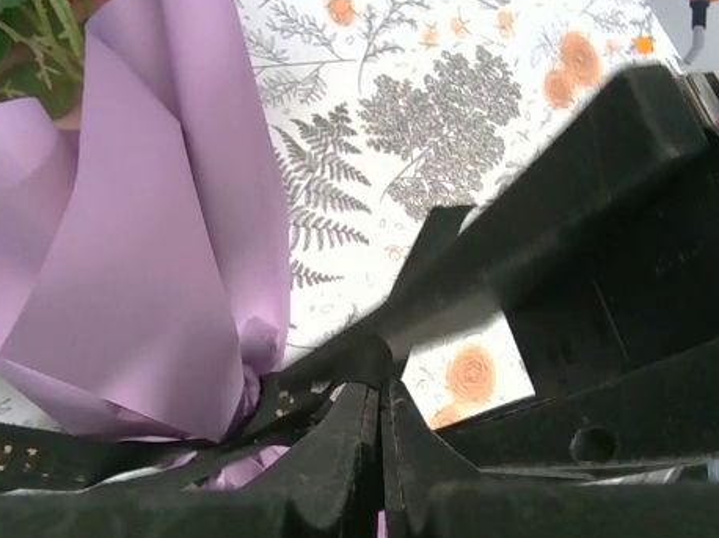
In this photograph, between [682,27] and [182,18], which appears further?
[682,27]

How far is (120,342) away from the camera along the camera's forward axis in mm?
192

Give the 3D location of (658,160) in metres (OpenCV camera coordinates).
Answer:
(0.054, -0.020, 0.111)

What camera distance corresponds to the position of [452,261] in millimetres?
146

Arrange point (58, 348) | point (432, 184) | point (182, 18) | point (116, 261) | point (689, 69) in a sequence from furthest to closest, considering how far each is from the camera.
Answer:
point (689, 69) > point (432, 184) > point (182, 18) > point (116, 261) > point (58, 348)

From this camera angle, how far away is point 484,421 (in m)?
0.14

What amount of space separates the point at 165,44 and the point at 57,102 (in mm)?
68

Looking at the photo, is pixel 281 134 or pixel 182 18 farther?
pixel 281 134

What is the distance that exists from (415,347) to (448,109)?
29.6cm

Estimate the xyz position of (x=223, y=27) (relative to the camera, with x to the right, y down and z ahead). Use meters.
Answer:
(-0.065, -0.116, 0.305)

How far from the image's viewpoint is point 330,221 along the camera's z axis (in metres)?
0.37

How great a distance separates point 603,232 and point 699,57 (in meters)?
0.61

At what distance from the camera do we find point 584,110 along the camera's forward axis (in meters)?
0.12

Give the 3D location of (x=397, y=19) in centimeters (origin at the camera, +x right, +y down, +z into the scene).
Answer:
(2.6, -16.8, 42.5)

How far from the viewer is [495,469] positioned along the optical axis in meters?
0.14

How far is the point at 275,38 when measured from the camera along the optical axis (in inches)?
14.92

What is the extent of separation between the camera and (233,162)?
293 mm

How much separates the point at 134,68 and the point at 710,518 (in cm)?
28.6

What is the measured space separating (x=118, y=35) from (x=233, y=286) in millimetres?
120

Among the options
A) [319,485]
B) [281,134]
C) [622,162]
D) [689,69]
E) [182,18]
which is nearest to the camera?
[319,485]

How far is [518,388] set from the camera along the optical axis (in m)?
0.41

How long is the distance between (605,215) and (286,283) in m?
0.20

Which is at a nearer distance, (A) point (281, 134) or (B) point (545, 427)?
(B) point (545, 427)
